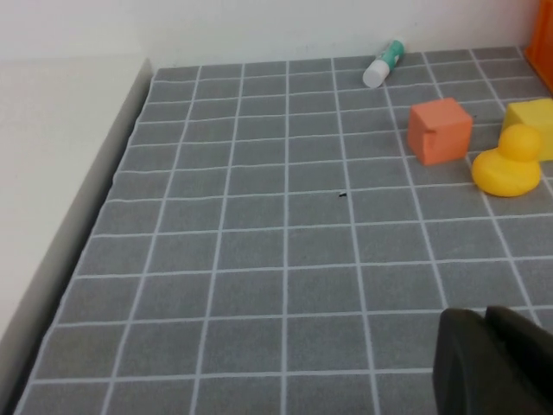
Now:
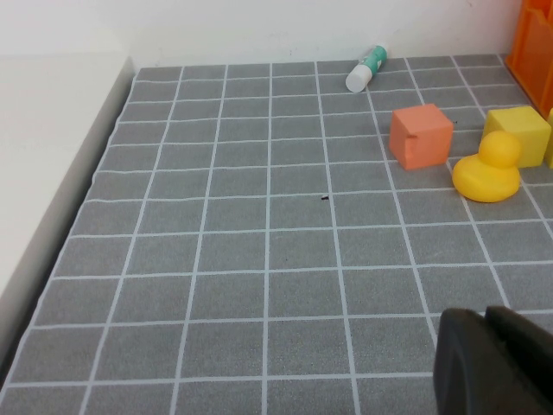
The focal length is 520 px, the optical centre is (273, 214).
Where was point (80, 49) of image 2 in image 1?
[100, 52]
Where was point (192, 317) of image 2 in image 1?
[212, 314]
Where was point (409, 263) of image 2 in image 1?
[428, 259]
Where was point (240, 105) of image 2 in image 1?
[257, 103]
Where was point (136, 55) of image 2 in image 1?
[154, 56]
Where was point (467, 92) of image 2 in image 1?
[485, 85]
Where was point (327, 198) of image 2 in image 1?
[345, 195]
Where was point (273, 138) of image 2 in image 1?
[290, 136]
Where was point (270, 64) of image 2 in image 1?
[286, 61]
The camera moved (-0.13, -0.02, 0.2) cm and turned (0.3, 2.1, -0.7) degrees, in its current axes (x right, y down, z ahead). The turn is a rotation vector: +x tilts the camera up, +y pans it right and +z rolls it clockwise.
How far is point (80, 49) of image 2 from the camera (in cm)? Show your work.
In image 1: (100, 52)
Lens distortion: small
With the camera's turn undone = (100, 52) rotated by (-0.3, -2.1, 0.7) degrees = (81, 51)
Disparity in y = 51 - 49 = 2 px, too small to triangulate
Estimated depth ~ 58.9 cm
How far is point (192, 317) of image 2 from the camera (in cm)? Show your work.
In image 1: (212, 314)
Lens distortion: small
With the camera's turn undone = (212, 314) rotated by (-0.3, -2.1, 0.7) degrees = (191, 316)
Disparity in x = 191 - 192 = -1 px, too small to triangulate
Estimated depth ~ 31.8 cm
